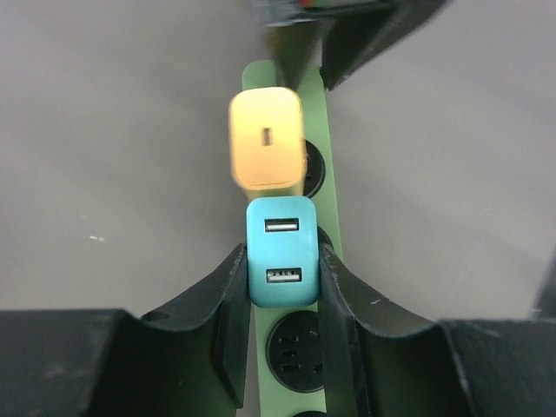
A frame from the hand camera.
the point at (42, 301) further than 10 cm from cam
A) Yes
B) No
A) Yes
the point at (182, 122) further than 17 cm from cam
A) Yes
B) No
A) Yes
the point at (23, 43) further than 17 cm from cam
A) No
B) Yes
B) Yes
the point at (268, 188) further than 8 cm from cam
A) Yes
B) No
A) Yes
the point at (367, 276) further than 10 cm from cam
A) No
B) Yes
B) Yes
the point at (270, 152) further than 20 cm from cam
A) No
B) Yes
A) No
